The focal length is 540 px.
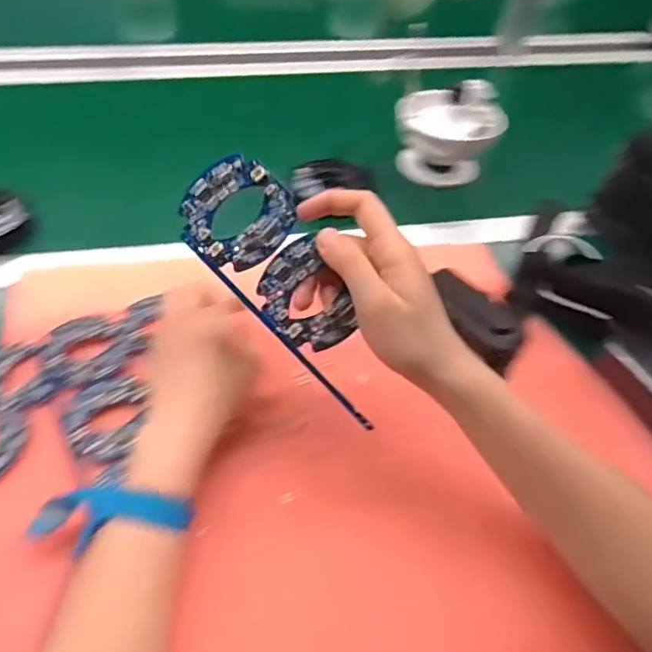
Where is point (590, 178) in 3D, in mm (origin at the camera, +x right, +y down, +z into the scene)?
(521, -295, 1098)

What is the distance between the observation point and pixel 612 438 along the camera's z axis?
46.4 cm

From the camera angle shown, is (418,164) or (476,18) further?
(476,18)

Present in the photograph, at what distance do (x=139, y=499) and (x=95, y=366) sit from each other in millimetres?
143

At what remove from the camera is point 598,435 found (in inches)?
18.58

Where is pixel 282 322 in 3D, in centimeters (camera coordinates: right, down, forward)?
(-2.8, -0.3, 33.8)

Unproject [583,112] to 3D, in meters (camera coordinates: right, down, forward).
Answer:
(0.489, -0.409, 1.048)

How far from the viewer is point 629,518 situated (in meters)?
0.318

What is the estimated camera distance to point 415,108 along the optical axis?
0.665 meters

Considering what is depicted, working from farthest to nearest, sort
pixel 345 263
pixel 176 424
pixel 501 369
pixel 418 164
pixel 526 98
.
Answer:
pixel 526 98 → pixel 418 164 → pixel 501 369 → pixel 176 424 → pixel 345 263

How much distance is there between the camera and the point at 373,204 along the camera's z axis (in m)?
0.326

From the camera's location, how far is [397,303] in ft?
1.017

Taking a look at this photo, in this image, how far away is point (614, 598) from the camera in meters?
0.335

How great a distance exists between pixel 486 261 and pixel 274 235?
0.986 ft

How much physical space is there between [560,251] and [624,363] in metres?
0.173

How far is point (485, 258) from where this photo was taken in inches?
22.34

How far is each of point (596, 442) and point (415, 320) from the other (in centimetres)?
25.4

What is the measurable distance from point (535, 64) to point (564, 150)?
7.23 inches

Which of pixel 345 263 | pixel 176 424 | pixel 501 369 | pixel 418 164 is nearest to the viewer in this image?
pixel 345 263

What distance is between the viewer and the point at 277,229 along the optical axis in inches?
13.22

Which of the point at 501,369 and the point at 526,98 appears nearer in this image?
the point at 501,369

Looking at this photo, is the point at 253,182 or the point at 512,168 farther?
the point at 512,168

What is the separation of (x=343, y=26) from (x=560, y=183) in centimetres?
67.7
